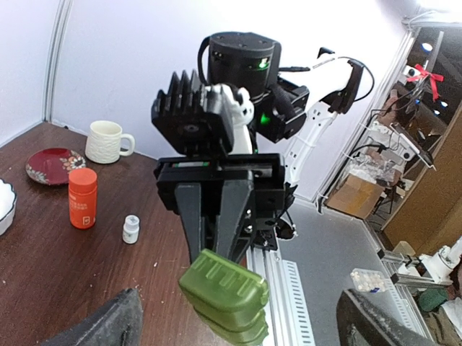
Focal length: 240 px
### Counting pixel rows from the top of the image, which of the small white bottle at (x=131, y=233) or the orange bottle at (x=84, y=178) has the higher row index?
The small white bottle

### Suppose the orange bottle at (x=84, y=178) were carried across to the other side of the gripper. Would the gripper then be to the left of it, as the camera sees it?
Yes

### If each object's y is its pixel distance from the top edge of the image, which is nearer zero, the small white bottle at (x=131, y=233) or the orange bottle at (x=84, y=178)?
The orange bottle

